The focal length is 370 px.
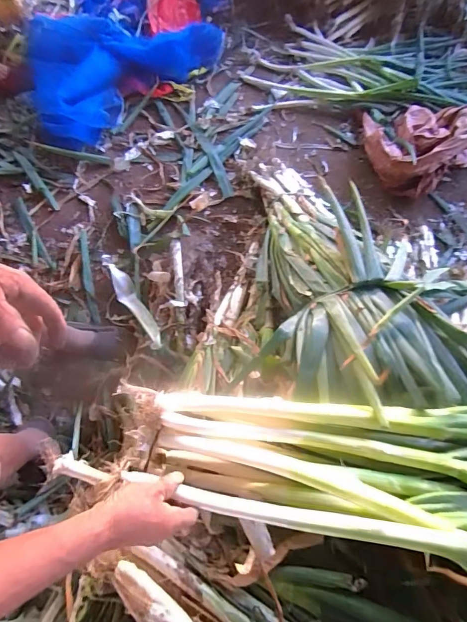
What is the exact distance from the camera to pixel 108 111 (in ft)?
4.121

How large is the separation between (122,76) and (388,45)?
101.2cm

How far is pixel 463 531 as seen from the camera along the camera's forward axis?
474 mm

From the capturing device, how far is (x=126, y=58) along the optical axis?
135.0cm

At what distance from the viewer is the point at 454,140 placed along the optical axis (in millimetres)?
1064

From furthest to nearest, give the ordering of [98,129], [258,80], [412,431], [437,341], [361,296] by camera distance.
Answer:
[258,80]
[98,129]
[361,296]
[437,341]
[412,431]

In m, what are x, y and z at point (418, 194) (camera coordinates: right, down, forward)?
(0.602, -0.382, 1.161)

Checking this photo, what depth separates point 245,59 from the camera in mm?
1398

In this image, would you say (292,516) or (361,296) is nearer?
(292,516)

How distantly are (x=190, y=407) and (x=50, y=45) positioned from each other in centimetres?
146.6

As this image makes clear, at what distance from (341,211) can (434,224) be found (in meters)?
0.547

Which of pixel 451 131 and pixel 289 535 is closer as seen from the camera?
pixel 289 535

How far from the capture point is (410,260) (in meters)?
1.039

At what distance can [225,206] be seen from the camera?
1189mm

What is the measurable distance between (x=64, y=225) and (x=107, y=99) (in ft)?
1.589

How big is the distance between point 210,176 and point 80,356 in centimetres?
70.4

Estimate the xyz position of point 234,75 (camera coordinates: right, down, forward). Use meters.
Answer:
(0.003, -0.933, 1.402)

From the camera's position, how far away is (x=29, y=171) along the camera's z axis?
119.2cm

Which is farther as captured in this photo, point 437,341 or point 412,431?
point 437,341

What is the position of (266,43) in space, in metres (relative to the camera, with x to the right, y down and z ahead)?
(0.135, -1.092, 1.440)

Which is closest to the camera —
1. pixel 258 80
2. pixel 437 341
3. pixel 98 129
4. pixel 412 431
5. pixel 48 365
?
pixel 412 431

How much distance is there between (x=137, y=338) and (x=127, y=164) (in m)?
0.609

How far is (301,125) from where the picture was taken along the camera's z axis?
4.255 ft
